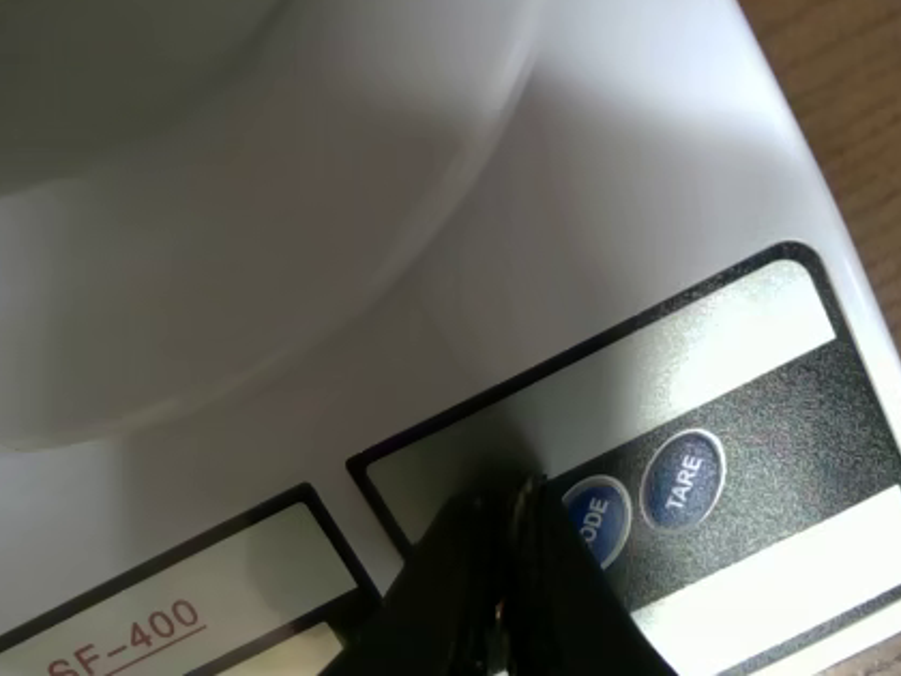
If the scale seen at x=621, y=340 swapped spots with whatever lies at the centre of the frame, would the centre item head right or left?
right
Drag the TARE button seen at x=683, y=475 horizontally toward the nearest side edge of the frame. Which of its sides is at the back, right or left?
left
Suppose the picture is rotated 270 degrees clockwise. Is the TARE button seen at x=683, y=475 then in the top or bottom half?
top
